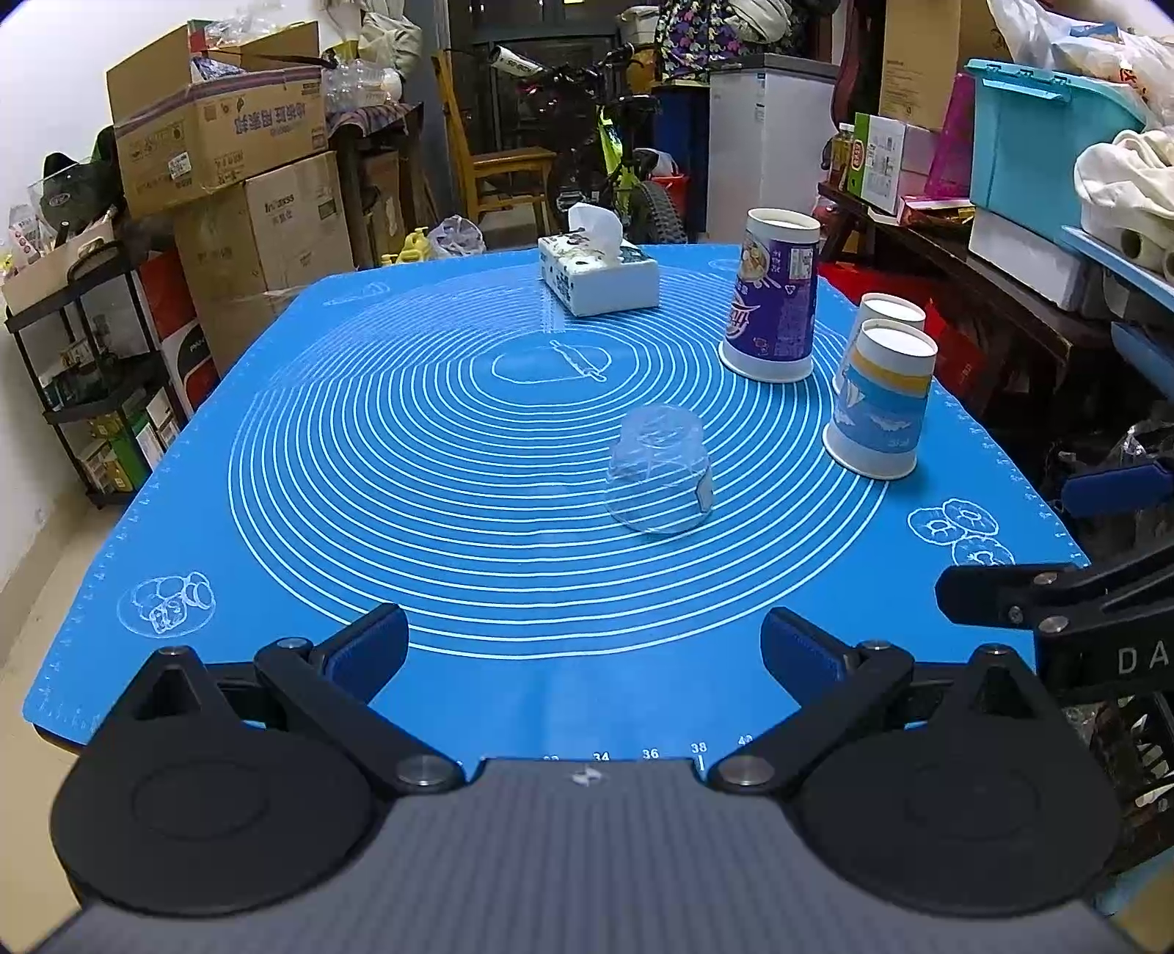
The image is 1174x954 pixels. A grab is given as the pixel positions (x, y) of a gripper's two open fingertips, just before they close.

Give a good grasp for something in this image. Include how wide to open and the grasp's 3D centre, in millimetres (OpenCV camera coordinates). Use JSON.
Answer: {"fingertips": [[601, 469], [730, 478]], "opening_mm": 73, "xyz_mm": [43, -4, 304]}

